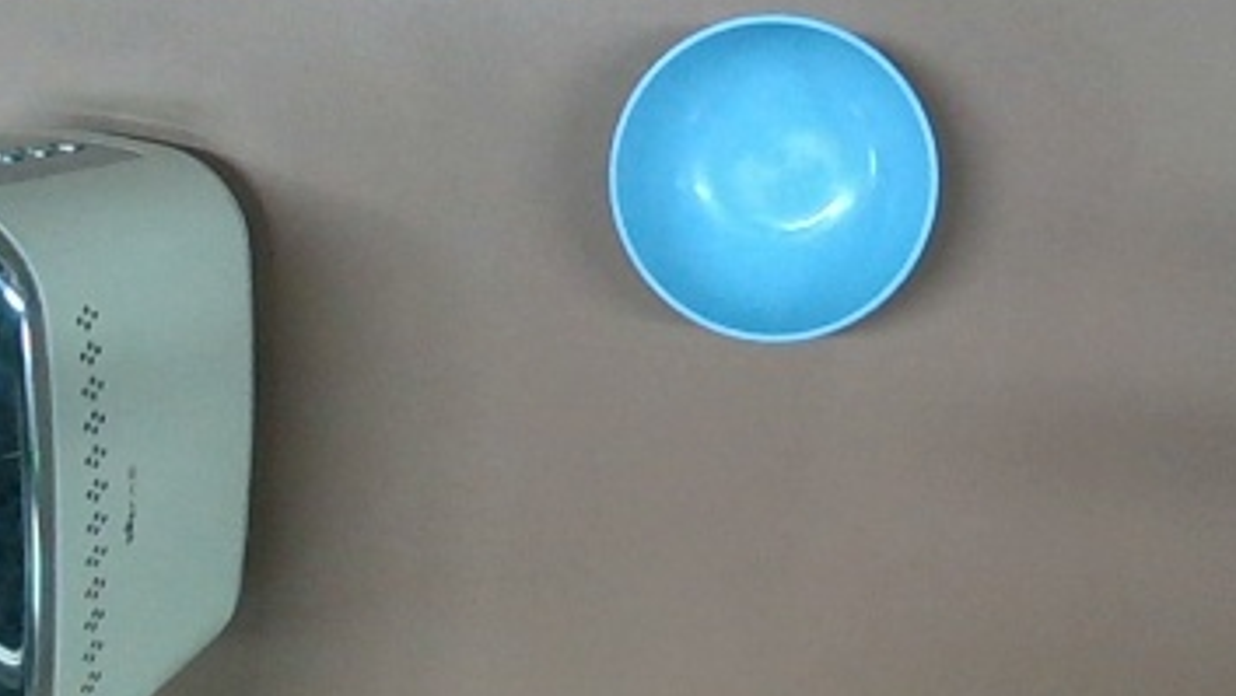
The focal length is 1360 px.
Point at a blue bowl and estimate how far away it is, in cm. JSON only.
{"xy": [775, 169], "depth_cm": 60.4}
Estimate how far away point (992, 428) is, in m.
0.629
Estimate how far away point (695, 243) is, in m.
0.597
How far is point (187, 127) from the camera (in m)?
0.623
